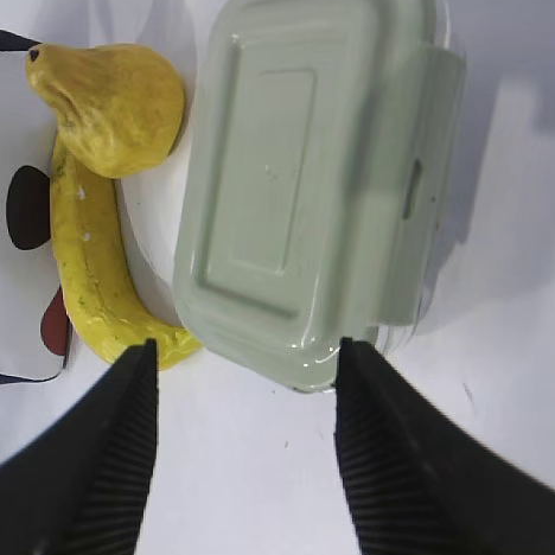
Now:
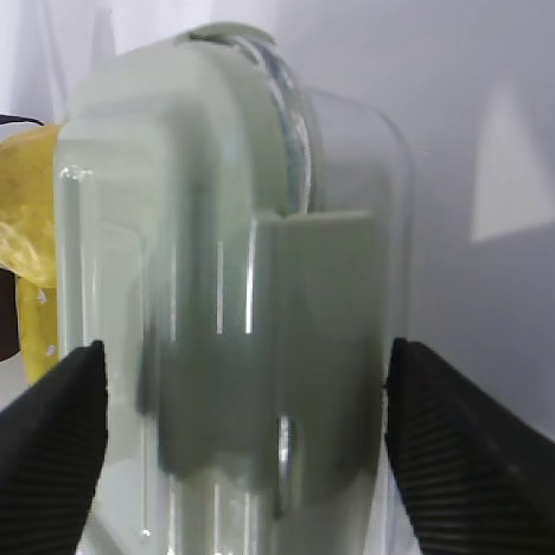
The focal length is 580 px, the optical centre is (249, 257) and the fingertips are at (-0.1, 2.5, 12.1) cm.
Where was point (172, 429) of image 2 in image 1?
[351, 160]
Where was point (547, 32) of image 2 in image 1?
out of view
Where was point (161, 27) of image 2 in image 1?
out of view
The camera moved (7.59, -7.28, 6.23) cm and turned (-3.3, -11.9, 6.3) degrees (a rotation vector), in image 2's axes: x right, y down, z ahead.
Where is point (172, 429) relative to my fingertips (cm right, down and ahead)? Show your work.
In image 1: (351, 160)
Lens distortion: small
With the camera's turn undone = (351, 160) rotated by (3.3, 11.9, -6.3) degrees = (469, 100)
Disparity in y = 100 − 429 = -329 px
Pixels from centre = 100 − 257 = -157 px
Depth = (focal length × move down − pixels from centre × move ahead) ÷ disparity = (580 × (-7.28) − (-157) × 6.23) ÷ (-329) = (-4222.4 − (-978.11)) ÷ (-329) = -3244.29 ÷ (-329) = 9.9 cm
Right of the camera = (x − centre x) × depth ÷ focal length = (172 − 249) × 9.9 ÷ 580 = -1.3 cm
Down from the camera = (y − centre y) × depth ÷ focal length = (429 − 257) × 9.9 ÷ 580 = 2.9 cm
Offset = (right, down, depth) − fingertips = (-1.3, 2.9, 9.9) − (-0.1, 2.5, 12.1) = (-1.2, 0.4, -2.2) cm
Would closing now pinch that exact spot? yes
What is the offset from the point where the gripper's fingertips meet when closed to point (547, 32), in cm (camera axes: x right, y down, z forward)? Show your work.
In image 1: out of view, so can't triangulate
Estimated depth ≈ 10.4 cm
Right of the camera = (x − centre x) × depth ÷ focal length = (547 − 249) × 10.4 ÷ 580 = 5.3 cm
Down from the camera = (y − centre y) × depth ÷ focal length = (32 − 257) × 10.4 ÷ 580 = -4.0 cm
Offset = (right, down, depth) − fingertips = (5.3, -4.0, 10.4) − (-0.1, 2.5, 12.1) = (5.4, -6.5, -1.7) cm
Would closing now pinch that exact spot? no
